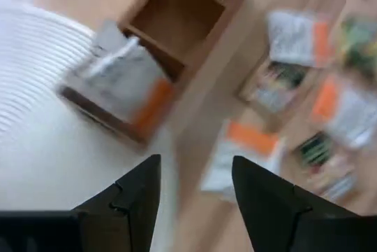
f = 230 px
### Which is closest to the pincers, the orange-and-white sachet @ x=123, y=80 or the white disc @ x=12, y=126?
The orange-and-white sachet.

